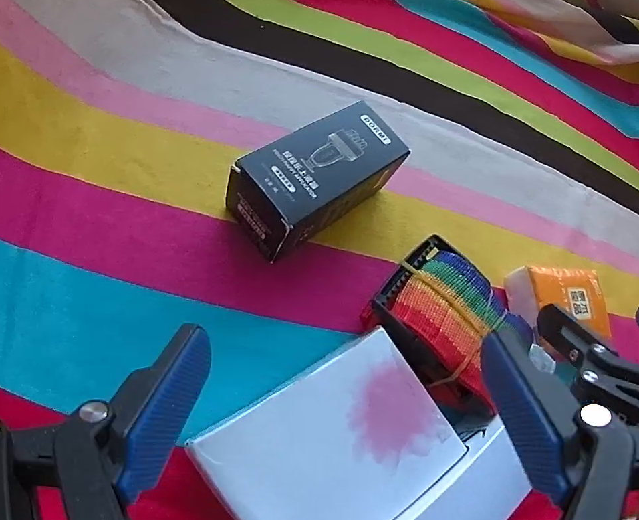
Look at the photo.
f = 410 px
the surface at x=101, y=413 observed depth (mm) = 76
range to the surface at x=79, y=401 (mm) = 140
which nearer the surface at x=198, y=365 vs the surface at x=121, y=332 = surface at x=198, y=365
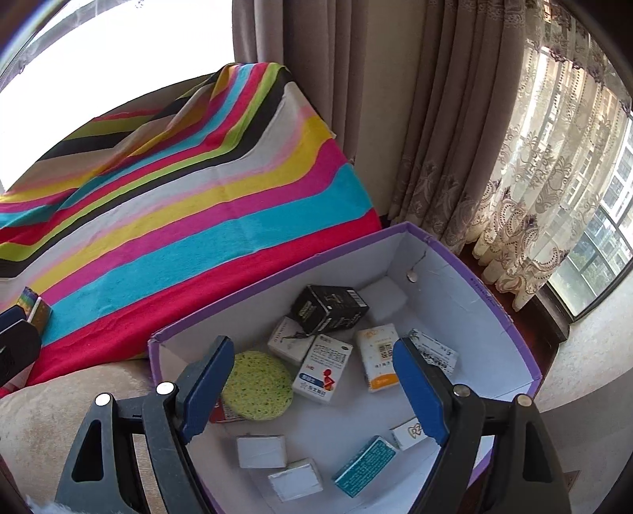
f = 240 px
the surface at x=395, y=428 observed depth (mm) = 217
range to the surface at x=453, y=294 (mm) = 247
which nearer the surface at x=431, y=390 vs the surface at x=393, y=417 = surface at x=431, y=390
